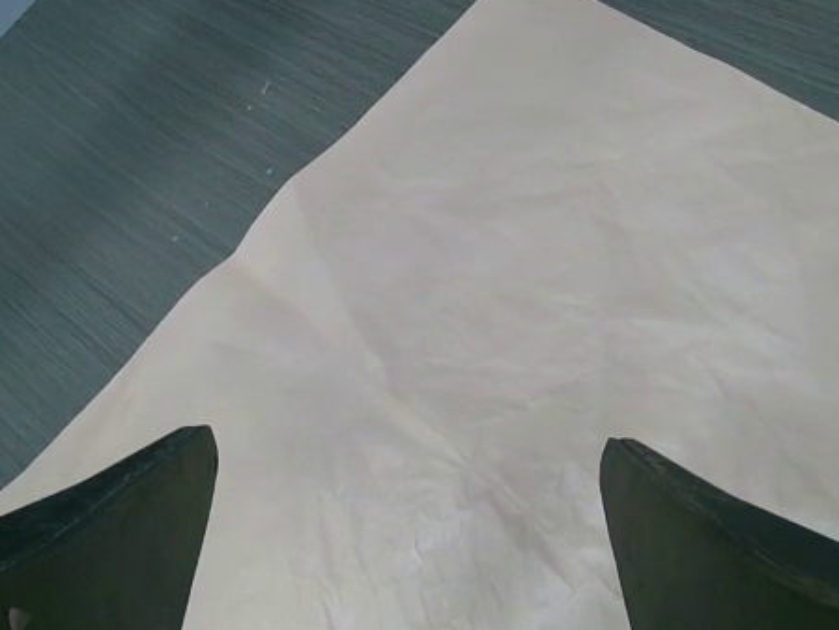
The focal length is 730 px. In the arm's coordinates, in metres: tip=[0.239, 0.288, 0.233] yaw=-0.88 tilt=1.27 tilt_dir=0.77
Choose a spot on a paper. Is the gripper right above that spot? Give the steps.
Paper: at (583, 236)
Going straight down, the gripper lands at: (526, 573)
Gap right in the image ≈ 0.040 m
Gap up in the image ≈ 0.174 m
Image right, in the arm's axes = (cos(yaw), sin(yaw)) = (cos(-0.88), sin(-0.88)) = (0.637, -0.771)
Image up, in the arm's axes = (-sin(yaw), cos(yaw)) = (0.771, 0.637)
Move = gap right · image right + gap up · image up = 0.040 · (0.637, -0.771) + 0.174 · (0.771, 0.637) = (0.160, 0.080) m
Target = tip + move = (0.239, 0.288) + (0.160, 0.080) = (0.399, 0.368) m
Length of the move = √(0.160² + 0.080²) = 0.179 m
Lined up (within 0.02 m)? 0.179 ≥ 0.02, so no
